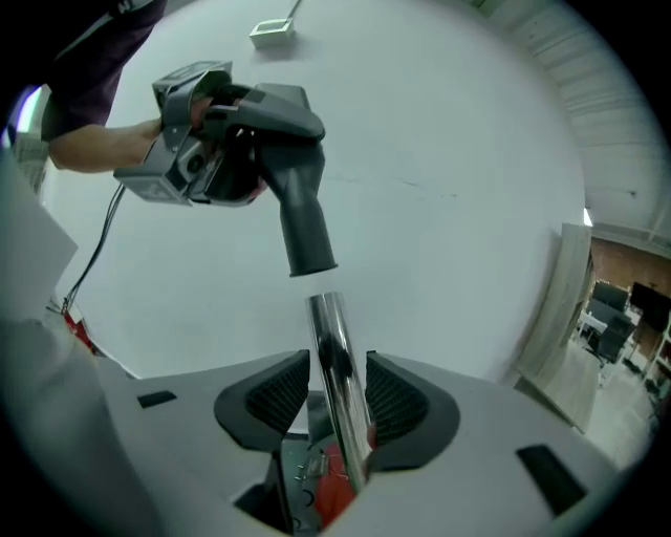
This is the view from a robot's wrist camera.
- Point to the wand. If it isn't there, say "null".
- (x=333, y=357)
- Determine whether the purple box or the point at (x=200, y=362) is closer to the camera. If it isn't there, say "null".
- null
